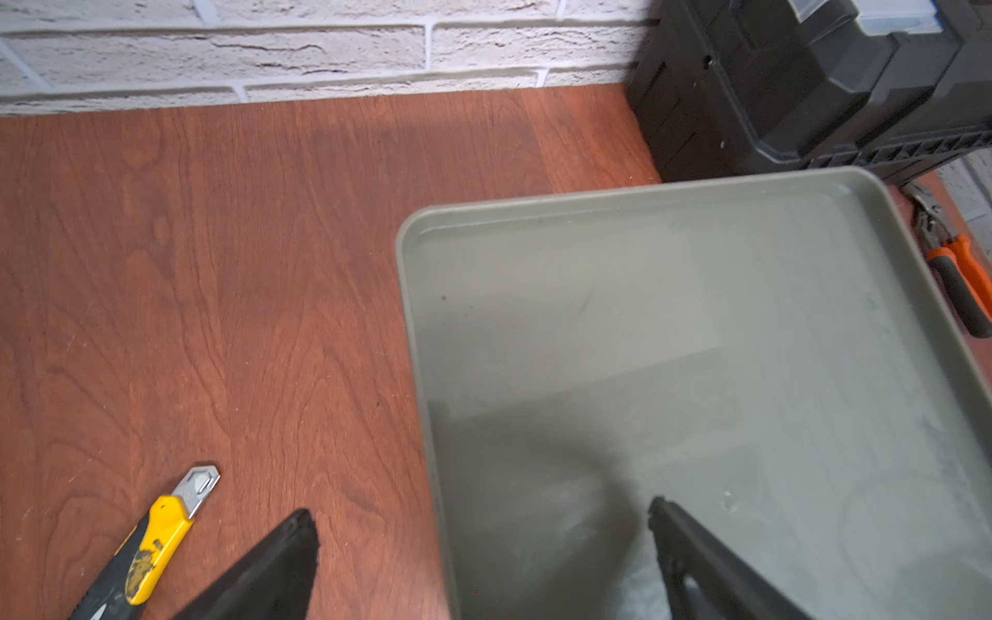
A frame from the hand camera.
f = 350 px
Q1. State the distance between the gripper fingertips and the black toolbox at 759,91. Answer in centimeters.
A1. 36.9cm

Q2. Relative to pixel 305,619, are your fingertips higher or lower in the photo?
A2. higher

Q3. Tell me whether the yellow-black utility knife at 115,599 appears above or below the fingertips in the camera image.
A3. below

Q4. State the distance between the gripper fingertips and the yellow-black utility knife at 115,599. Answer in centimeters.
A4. 29.5cm

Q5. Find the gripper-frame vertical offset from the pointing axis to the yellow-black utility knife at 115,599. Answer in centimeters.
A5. down by 16.2cm

